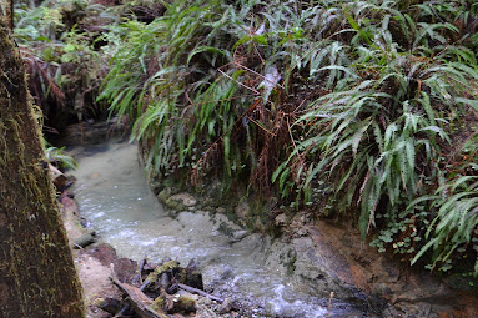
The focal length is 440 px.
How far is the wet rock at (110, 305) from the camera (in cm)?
331.1
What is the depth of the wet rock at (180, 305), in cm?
361.9
